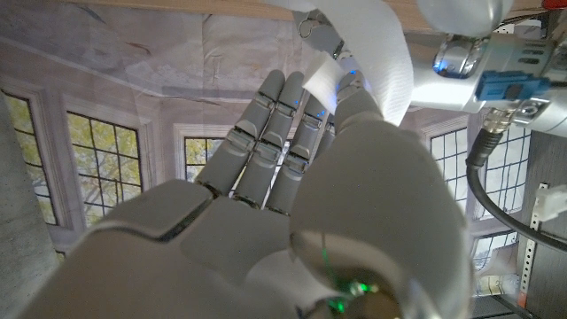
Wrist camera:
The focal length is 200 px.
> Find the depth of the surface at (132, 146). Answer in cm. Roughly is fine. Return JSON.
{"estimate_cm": 52}
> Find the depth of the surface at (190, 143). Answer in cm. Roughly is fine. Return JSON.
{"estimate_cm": 53}
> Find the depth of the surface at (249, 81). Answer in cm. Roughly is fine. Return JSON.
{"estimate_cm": 53}
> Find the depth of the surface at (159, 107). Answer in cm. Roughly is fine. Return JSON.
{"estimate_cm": 51}
